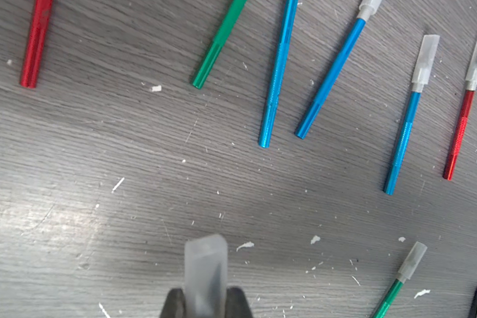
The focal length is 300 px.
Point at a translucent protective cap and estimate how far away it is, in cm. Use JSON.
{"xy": [408, 266], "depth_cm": 34.3}
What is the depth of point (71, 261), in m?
0.175
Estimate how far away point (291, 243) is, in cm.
25.3
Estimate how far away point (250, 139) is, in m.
0.212
